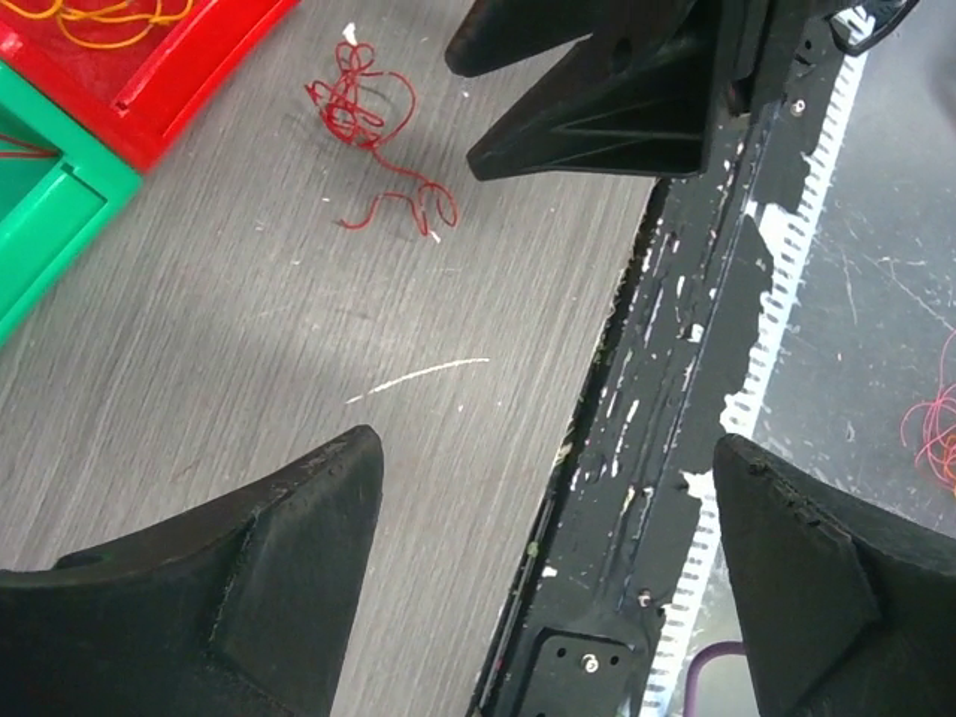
Is the green plastic bin at (x=47, y=200) left of the robot's gripper in this frame?
yes
Hey, can you tell whether the gripper is left or right of the red plastic bin at (x=130, y=90) in this picture?
right
Relative to the photo, should the red plastic bin at (x=130, y=90) be pushed down or up so it arrives at the green plastic bin at (x=47, y=200)?
down
